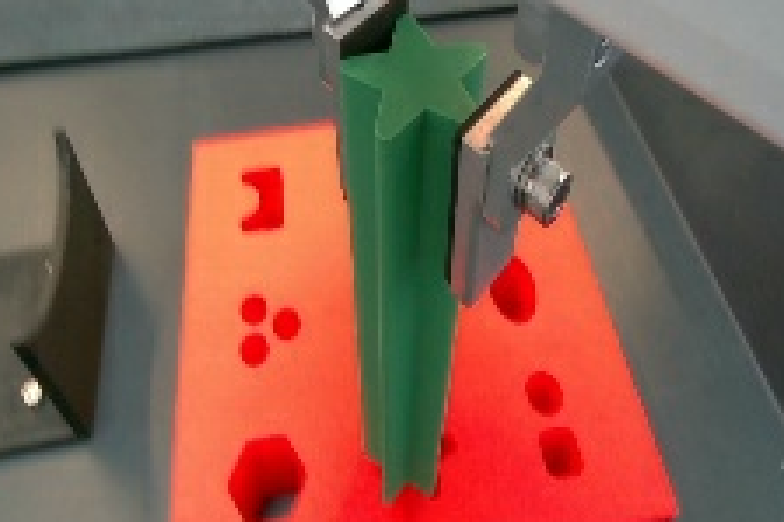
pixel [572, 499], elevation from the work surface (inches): 1.9
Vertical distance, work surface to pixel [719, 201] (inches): 1.0
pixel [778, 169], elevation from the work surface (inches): 2.4
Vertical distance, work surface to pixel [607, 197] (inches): 0.0
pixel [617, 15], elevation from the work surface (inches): 9.6
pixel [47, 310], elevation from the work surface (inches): 2.4
